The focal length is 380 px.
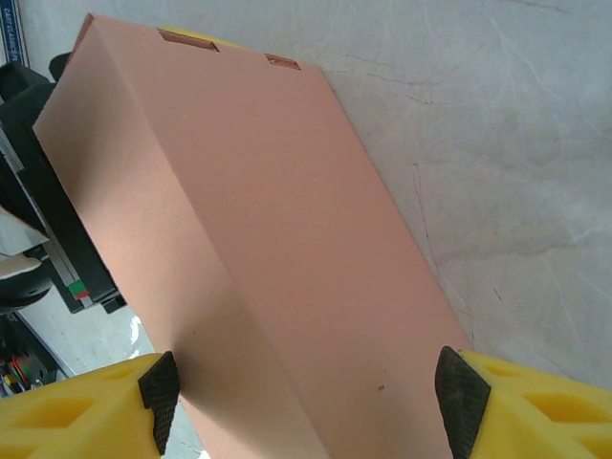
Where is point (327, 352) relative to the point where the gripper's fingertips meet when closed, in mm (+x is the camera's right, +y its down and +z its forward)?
(5, -6, -2)

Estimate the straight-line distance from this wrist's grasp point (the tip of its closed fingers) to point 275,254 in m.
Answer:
0.030

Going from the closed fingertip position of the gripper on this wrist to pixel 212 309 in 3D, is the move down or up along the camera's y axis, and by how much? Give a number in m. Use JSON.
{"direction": "up", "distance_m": 0.017}

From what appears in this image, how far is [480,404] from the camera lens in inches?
2.82

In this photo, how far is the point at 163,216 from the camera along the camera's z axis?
0.282 feet

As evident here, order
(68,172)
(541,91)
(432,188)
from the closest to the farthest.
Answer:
(68,172) → (541,91) → (432,188)

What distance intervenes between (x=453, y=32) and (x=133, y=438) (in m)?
0.155

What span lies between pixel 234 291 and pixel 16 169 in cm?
9.1

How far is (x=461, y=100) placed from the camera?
138mm

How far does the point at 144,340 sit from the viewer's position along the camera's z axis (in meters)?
0.287

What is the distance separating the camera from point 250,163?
101 millimetres

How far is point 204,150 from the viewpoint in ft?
0.297

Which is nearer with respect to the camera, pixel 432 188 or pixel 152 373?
pixel 152 373

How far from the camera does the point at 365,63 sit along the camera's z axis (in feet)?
0.503

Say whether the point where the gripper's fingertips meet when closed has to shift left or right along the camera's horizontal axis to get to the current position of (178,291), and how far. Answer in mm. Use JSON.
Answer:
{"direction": "left", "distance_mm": 31}

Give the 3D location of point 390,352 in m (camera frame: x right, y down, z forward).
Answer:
(0.026, 0.035, 0.109)

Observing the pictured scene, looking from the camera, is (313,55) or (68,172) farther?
(313,55)

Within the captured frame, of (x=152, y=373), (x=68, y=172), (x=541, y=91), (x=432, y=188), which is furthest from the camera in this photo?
(x=432, y=188)

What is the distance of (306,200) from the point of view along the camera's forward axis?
0.371 feet

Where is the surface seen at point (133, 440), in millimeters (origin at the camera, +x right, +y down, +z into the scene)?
(-32, 40, 72)

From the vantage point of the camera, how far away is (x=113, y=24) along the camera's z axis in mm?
89

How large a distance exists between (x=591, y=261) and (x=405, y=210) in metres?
0.066

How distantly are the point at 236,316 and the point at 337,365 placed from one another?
0.028m

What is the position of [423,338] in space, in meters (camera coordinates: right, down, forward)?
(0.041, 0.036, 0.127)

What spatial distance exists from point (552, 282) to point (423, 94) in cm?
8.4

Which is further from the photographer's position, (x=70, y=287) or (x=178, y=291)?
(x=70, y=287)

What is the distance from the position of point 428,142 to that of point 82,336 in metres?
0.342
